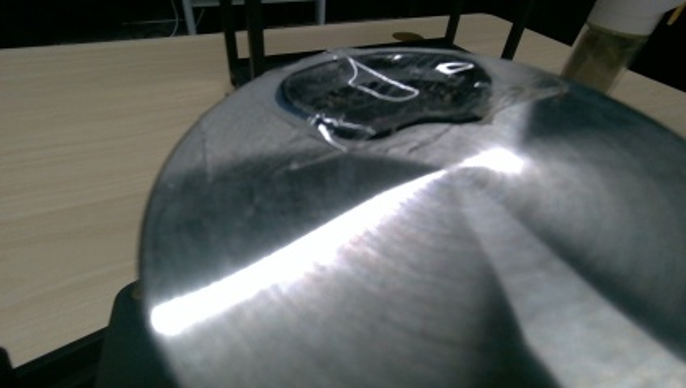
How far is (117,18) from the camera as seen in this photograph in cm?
195.6

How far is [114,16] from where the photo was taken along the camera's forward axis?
1.947 m

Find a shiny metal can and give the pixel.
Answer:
[405, 267]

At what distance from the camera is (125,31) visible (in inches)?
79.16
